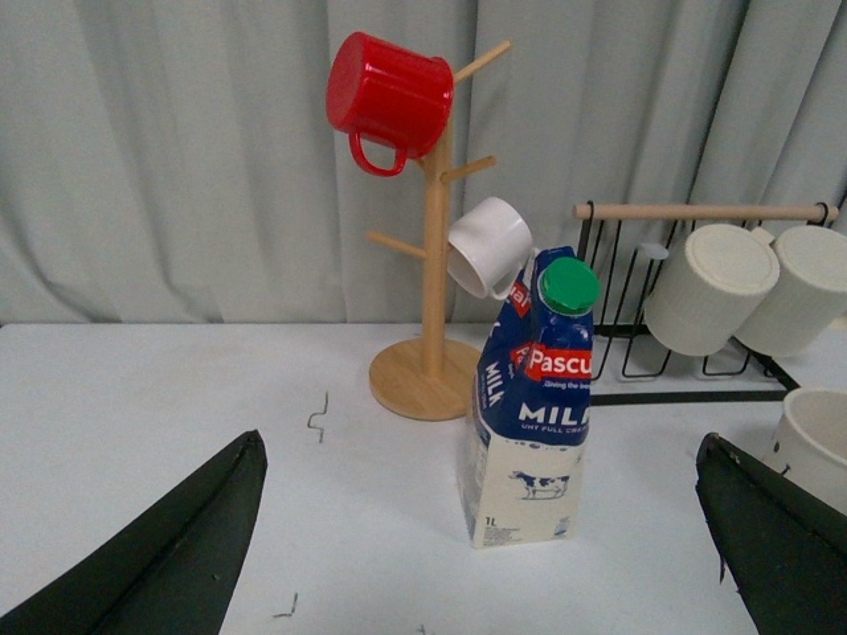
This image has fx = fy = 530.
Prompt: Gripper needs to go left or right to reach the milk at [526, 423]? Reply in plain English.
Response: In the photo, the milk at [526, 423] is found to the right of the gripper.

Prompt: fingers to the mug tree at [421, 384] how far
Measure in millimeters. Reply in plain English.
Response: The distance from the fingertips to the mug tree at [421, 384] is 409 millimeters.

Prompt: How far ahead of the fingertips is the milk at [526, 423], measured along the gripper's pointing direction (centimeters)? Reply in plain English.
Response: Depth-wise, along the approach, the milk at [526, 423] lies in front of the fingers by 15.4 centimeters.

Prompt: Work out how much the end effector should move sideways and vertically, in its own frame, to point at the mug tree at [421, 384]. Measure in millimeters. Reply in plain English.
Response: The alignment correction needed for the mug tree at [421, 384] in the end effector's frame is 10 millimeters left and 234 millimeters down.

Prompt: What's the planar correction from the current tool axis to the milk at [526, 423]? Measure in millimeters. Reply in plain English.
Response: The alignment correction needed for the milk at [526, 423] in the gripper's frame is 50 millimeters right and 129 millimeters down.

